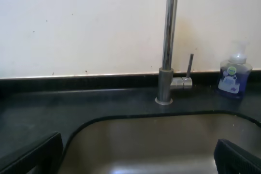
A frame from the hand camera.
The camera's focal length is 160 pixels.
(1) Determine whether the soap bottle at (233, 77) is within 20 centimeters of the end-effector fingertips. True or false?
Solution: false
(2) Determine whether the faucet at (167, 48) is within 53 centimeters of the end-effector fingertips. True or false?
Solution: true
